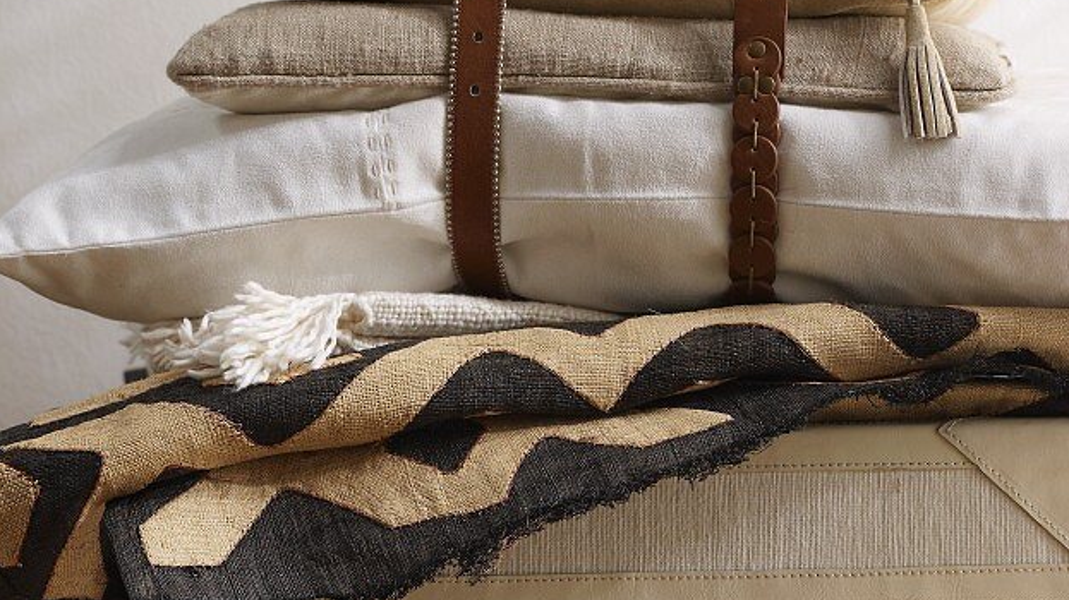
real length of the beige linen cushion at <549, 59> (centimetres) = 40.2
